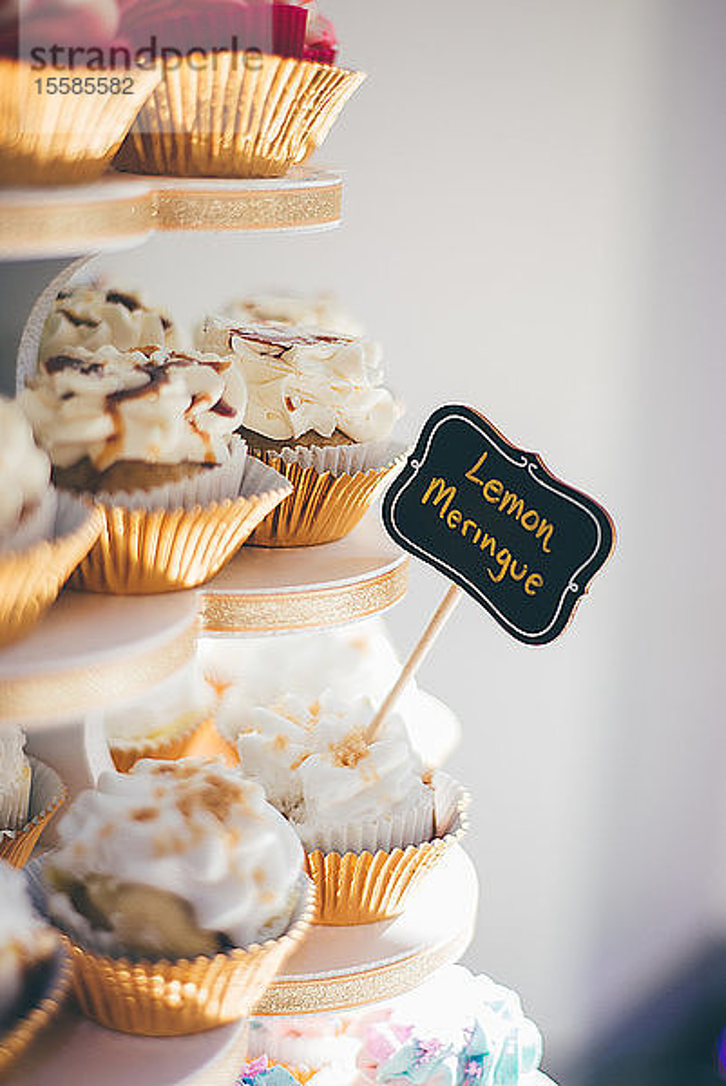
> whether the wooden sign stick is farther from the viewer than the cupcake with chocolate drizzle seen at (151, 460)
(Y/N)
Y.
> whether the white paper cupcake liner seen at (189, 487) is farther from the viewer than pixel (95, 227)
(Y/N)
Y.
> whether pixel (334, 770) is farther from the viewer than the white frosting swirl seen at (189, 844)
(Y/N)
Y.
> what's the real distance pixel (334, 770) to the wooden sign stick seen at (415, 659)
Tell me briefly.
45 mm
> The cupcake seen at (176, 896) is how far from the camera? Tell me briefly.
Depth: 507 mm.
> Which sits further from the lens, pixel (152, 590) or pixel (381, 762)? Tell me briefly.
Probably pixel (381, 762).
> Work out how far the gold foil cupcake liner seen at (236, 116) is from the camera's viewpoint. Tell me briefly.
The gold foil cupcake liner seen at (236, 116) sits about 550 mm away.
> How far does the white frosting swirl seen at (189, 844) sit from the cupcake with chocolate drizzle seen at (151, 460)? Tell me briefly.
About 105 mm apart.
